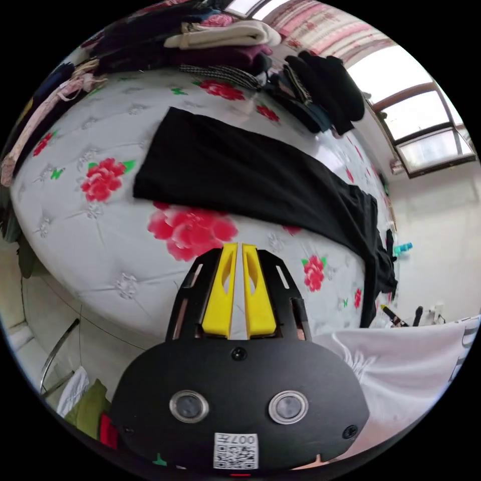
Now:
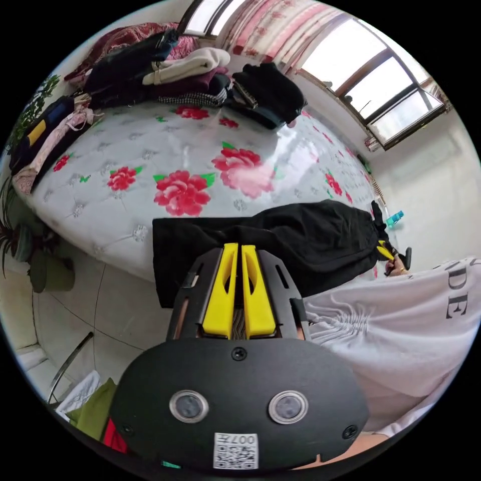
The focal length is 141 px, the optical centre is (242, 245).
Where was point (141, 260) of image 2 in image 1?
[131, 322]
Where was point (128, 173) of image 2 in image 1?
[113, 171]
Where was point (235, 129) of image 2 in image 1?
[275, 122]
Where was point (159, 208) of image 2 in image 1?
[154, 244]
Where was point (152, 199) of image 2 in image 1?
[144, 225]
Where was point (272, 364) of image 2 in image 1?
on the gripper
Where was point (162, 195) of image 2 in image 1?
[160, 219]
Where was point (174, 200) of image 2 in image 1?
[180, 230]
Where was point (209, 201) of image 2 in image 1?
[234, 236]
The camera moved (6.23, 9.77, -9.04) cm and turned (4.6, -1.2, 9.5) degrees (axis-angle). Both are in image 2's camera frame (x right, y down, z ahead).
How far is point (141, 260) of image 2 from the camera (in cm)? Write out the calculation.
In image 1: (131, 322)
Lens distortion: too large to triangulate
Depth ~ 20.9 cm
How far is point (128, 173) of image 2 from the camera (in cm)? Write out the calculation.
In image 1: (113, 171)
Lens distortion: too large to triangulate
Depth ~ 23.0 cm
